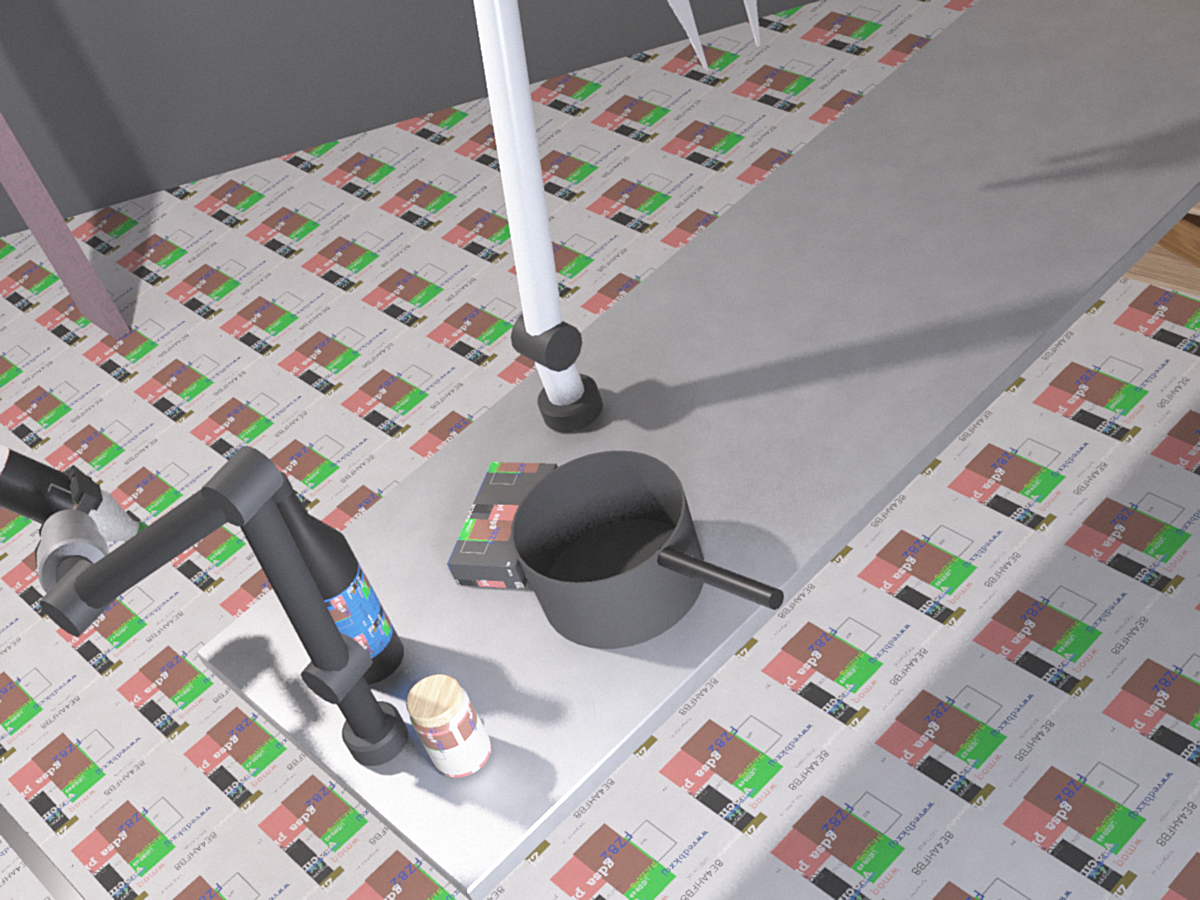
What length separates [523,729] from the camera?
6.142ft

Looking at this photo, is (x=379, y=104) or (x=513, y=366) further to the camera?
(x=379, y=104)

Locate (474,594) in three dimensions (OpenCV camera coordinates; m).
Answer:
(-0.148, 0.170, 2.035)

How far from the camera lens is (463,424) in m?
3.359

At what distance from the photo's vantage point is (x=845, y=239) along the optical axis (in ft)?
7.612

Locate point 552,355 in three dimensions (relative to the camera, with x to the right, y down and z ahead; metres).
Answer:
(-0.058, -0.115, 2.102)

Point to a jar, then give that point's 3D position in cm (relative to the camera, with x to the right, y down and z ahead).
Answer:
[448, 726], at (-15.7, 28.6, 178.7)

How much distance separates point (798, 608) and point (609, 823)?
0.479 metres

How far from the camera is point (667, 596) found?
1888 mm

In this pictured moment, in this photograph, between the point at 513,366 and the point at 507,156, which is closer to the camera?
the point at 507,156

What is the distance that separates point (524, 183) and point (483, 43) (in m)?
0.170

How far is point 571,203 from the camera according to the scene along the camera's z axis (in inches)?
149.21

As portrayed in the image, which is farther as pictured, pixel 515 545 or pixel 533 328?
pixel 533 328

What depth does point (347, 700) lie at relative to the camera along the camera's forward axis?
1.828 meters

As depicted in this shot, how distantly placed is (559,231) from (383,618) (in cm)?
190.4

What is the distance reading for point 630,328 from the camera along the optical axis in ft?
7.567

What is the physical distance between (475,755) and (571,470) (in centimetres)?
35.3

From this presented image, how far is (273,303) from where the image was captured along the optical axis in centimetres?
381.9
